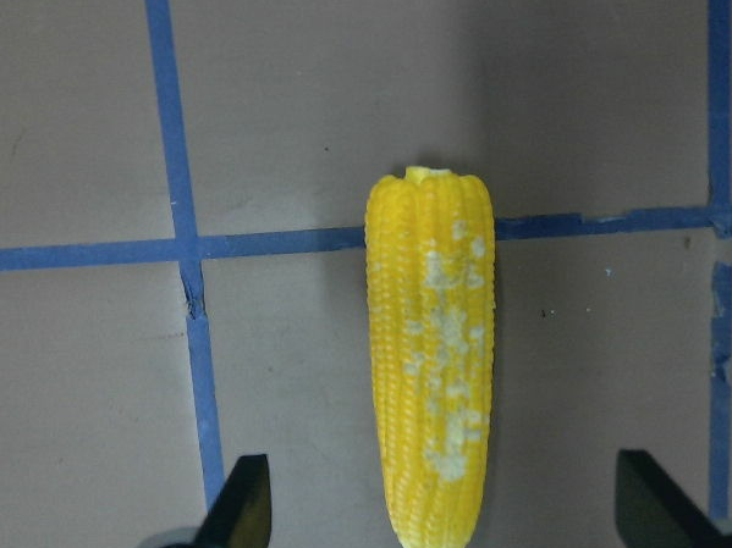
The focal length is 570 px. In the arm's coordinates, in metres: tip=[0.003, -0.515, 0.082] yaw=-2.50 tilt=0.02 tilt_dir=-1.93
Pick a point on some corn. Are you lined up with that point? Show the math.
Corn: at (430, 221)
Where the gripper would land: (426, 400)
Offset right in the picture ≈ 0.002 m
Offset up in the picture ≈ 0.067 m
Picture right, in the arm's axes = (cos(yaw), sin(yaw)) = (cos(-2.50), sin(-2.50)) = (-0.801, -0.598)
Picture up, in the arm's axes = (-sin(yaw), cos(yaw)) = (0.598, -0.801)
Move = offset right × picture right + offset up × picture up = 0.002 × (-0.801, -0.598) + 0.067 × (0.598, -0.801) = (0.038, -0.055) m
New position = tip + move = (0.003, -0.515) + (0.038, -0.055) = (0.041, -0.570) m
Length of the move = √(0.038² + (-0.055)²) = 0.067 m
Lined up (within 0.02 m)? 0.067 ≥ 0.02, so no
